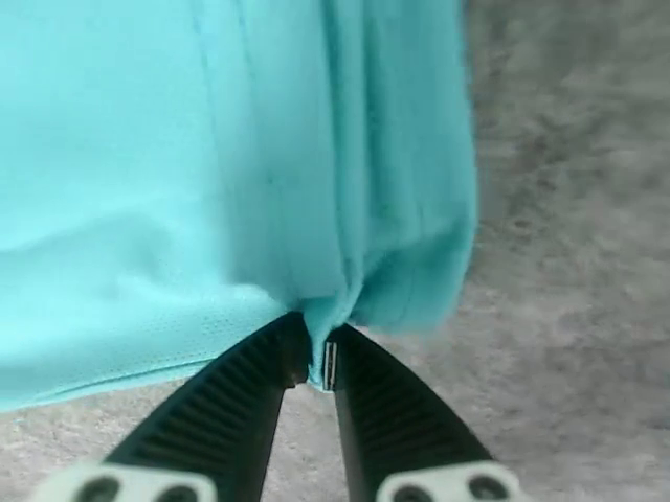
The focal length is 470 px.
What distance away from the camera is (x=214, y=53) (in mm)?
89

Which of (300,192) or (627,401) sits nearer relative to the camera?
(300,192)

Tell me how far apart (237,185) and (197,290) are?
33 mm

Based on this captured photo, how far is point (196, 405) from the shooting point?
93 millimetres

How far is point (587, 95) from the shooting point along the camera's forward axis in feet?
0.297

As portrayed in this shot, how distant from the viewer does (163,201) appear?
109mm

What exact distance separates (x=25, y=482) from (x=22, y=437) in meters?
0.037

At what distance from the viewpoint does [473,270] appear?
11.6cm

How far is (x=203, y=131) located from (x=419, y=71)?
4.5 cm

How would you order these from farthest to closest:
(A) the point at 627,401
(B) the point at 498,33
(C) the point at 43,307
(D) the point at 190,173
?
(A) the point at 627,401
(C) the point at 43,307
(D) the point at 190,173
(B) the point at 498,33

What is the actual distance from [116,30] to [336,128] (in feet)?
0.145

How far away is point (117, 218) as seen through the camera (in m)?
0.112

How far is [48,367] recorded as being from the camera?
14.1 cm

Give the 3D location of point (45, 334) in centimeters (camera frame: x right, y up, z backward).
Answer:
(-8.4, -2.3, -13.3)

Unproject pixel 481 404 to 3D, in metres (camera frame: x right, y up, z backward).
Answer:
(0.044, -0.049, -0.152)

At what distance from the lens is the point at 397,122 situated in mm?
95

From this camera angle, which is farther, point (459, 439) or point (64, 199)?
point (64, 199)

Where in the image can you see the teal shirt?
(209, 168)
